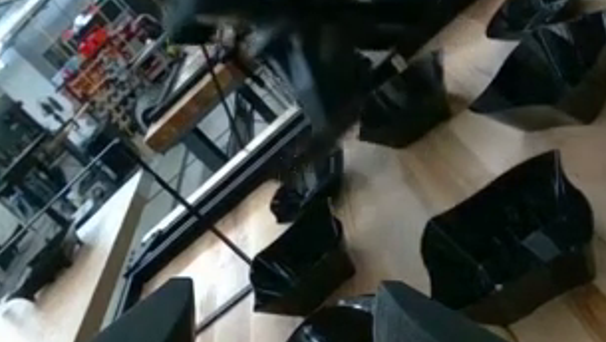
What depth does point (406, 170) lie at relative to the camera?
0.552 metres

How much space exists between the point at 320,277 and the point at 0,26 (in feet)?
15.087

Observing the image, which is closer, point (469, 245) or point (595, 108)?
point (469, 245)

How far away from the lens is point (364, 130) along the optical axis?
0.598 meters

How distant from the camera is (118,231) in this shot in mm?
448

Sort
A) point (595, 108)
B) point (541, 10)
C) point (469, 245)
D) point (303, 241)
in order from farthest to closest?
point (541, 10) → point (303, 241) → point (595, 108) → point (469, 245)

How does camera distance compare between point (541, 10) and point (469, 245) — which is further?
point (541, 10)

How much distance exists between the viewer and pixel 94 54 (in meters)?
3.969

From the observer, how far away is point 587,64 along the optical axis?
0.477 metres

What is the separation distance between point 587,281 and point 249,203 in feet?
1.655

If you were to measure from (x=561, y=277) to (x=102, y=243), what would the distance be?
11.87 inches

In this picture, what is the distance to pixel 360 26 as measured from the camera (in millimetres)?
443

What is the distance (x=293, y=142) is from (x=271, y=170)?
0.046 metres

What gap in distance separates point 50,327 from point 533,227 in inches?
11.67

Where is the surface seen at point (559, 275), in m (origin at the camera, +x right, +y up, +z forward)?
(0.126, -0.053, 0.332)

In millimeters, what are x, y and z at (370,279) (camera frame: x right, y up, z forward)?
(47, -78, 467)

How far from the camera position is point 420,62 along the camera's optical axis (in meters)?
0.609

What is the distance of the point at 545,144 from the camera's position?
45.4cm

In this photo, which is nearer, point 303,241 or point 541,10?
point 303,241

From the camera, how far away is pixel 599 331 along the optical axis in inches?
11.90

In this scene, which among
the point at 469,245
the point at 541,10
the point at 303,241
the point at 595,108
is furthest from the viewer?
the point at 541,10

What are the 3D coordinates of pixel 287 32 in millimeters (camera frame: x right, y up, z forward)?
(-12, 87, 415)

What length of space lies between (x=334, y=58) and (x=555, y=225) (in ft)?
0.553
